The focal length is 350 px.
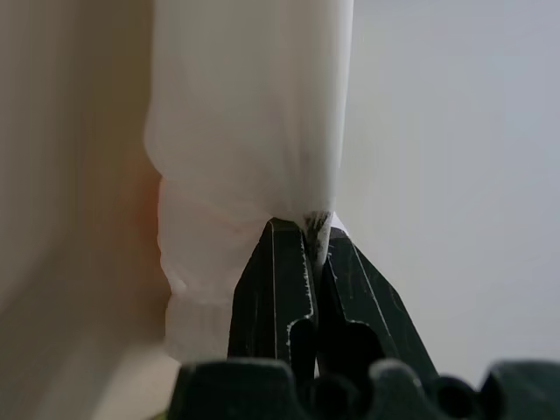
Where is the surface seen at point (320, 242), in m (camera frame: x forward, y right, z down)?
(0.071, 0.009, 0.007)

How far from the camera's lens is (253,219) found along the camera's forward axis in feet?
0.32

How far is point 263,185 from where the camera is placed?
8.7cm

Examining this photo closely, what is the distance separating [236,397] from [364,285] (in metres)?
0.03

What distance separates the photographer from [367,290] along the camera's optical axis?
0.06 m

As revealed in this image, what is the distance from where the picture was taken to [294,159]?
0.07 metres

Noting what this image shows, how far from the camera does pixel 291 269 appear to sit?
0.219ft

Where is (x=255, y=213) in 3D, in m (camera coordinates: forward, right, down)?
(0.094, -0.006, 0.001)

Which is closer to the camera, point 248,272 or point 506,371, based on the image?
point 506,371

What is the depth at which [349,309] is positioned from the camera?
62mm

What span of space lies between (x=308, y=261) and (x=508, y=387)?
1.42 inches

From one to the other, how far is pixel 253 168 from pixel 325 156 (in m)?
0.03

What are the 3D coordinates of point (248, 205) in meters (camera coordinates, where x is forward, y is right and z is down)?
(0.096, -0.008, -0.001)

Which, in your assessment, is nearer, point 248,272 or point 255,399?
point 255,399

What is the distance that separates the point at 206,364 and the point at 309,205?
0.04 meters

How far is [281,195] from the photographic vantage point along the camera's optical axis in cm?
8.0

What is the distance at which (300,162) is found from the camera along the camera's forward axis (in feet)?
0.24

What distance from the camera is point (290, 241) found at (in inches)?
2.78

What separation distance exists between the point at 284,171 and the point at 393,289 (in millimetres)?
33

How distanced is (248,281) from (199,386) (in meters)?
0.02
